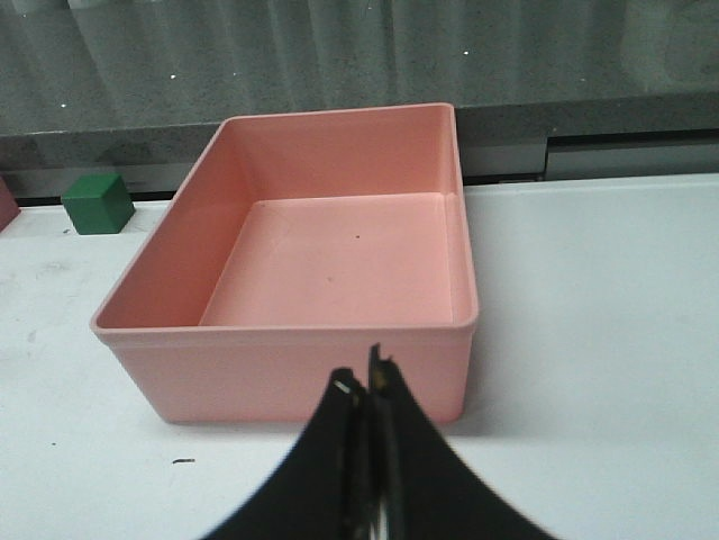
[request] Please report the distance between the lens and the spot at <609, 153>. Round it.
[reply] about 23 in
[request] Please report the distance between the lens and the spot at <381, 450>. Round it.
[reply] about 3 in
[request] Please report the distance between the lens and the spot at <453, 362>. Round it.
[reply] about 13 in
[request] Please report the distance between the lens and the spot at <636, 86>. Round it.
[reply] about 22 in
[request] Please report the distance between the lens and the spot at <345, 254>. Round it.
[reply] about 21 in
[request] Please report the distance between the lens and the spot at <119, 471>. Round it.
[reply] about 15 in
